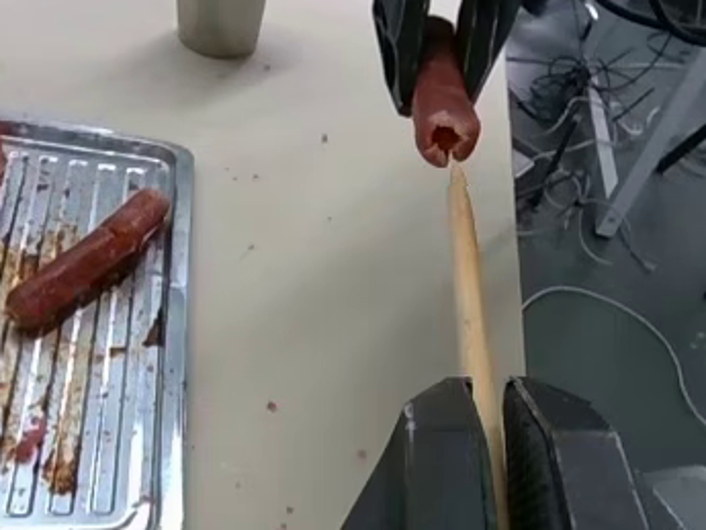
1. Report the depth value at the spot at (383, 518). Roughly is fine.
roughly 70 mm
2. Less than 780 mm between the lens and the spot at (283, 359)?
yes
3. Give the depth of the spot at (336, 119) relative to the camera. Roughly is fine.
roughly 457 mm
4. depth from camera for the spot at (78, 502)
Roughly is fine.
roughly 257 mm
